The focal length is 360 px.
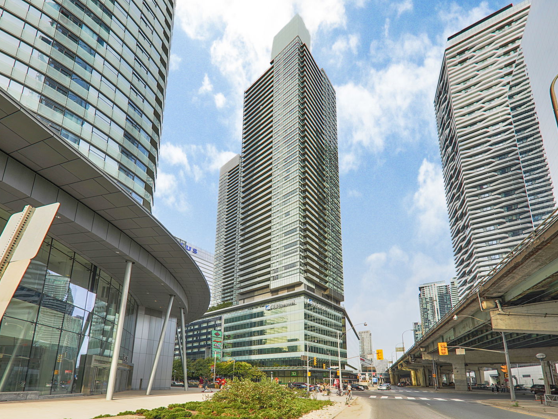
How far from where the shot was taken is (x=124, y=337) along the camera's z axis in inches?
1425

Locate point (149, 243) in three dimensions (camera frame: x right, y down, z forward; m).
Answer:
(-9.63, 2.56, 26.48)

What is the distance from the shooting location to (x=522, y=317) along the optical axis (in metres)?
25.7

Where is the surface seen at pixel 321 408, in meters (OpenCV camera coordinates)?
(2.79, 13.21, 23.85)

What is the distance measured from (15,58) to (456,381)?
7876 centimetres

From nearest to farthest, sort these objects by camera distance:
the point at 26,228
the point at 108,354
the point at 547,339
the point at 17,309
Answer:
the point at 26,228
the point at 17,309
the point at 108,354
the point at 547,339

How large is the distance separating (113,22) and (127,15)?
10.3 feet

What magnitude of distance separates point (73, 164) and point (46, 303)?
34.1 feet

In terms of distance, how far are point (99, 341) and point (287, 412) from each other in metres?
18.5

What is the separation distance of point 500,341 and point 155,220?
4931cm

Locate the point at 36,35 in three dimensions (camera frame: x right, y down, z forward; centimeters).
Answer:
(-2006, -1432, 2918)

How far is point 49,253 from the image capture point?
73.8 feet

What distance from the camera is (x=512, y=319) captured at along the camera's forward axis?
26.0 metres

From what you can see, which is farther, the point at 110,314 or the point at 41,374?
the point at 110,314

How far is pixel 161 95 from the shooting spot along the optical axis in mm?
44929

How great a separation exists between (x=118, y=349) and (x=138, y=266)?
613 centimetres

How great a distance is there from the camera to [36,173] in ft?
58.8

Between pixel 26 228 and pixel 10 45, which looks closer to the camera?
pixel 26 228

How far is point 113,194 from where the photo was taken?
19.9 m

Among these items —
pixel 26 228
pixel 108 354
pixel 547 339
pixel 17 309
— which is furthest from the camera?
pixel 547 339

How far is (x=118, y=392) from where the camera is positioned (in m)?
33.7

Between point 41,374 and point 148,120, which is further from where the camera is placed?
point 148,120

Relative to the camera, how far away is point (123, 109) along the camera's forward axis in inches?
1440
